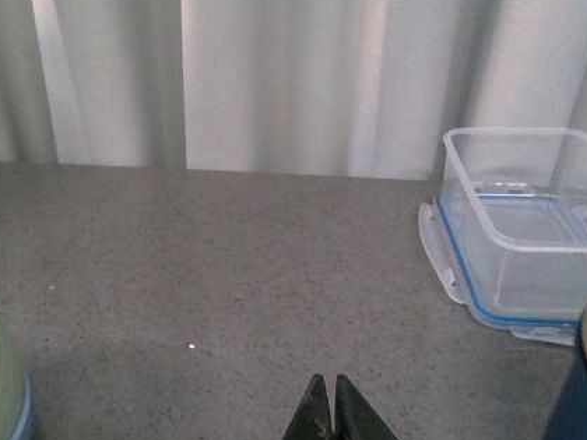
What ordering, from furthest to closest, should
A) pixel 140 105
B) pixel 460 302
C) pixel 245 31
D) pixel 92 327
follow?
1. pixel 140 105
2. pixel 245 31
3. pixel 460 302
4. pixel 92 327

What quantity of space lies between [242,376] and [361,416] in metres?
0.278

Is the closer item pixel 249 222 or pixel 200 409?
pixel 200 409

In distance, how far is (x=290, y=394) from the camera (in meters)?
0.337

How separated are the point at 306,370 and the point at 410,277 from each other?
0.464ft

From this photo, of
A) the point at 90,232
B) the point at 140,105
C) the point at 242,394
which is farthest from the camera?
the point at 140,105

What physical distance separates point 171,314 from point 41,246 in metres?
0.162

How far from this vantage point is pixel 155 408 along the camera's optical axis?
1.057 ft

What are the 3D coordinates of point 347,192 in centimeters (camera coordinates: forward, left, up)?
(59.3, -5.6, 2.9)

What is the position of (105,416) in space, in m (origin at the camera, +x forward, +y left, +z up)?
(0.316, 0.111, -0.116)

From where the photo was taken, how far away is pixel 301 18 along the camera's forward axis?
56.7cm

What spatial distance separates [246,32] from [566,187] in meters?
0.351

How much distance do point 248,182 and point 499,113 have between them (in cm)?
26.5

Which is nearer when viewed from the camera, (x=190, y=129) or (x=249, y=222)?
(x=249, y=222)

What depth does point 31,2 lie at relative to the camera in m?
0.554

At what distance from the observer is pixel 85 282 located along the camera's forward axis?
0.437 metres

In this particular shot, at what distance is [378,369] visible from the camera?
1.182ft

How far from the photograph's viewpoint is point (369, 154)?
61.3 centimetres

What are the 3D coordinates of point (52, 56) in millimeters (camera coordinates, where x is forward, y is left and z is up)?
(567, 245, 166)

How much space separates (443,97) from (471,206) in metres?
0.201

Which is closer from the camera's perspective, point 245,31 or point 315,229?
point 315,229

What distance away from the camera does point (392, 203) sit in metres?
0.572

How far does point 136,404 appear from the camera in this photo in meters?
0.325
